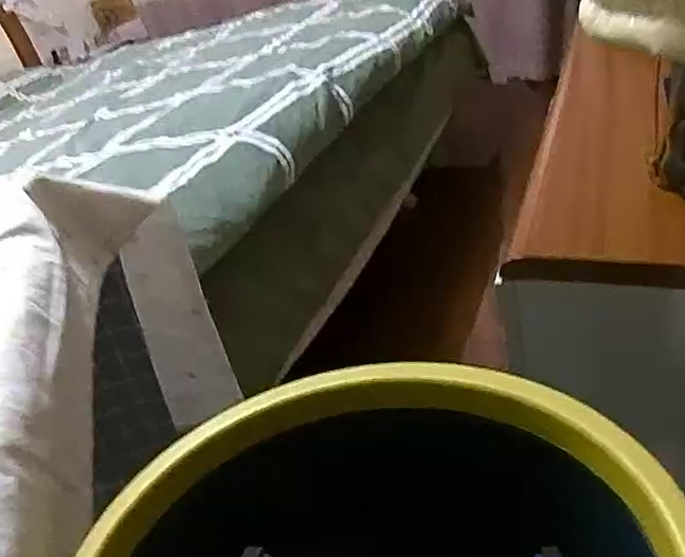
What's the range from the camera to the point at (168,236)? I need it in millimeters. Looks like 529 mm.
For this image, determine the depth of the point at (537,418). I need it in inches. Depth: 9.5 in.
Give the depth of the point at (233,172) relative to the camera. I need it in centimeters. Roughly 96.0 cm from the viewpoint.
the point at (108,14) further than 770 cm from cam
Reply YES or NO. NO
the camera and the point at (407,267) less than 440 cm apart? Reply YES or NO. YES
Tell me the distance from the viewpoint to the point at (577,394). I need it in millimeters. I'd estimate 611 mm.
